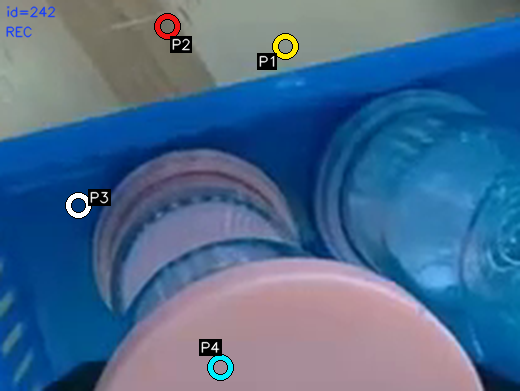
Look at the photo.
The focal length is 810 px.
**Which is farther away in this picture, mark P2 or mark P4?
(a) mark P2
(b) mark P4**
(a)

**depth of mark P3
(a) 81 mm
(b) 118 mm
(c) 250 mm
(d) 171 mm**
(d)

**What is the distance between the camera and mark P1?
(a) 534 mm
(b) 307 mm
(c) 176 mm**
(c)

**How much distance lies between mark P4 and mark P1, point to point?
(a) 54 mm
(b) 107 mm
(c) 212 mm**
(b)

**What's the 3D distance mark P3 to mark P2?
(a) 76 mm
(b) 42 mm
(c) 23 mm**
(b)

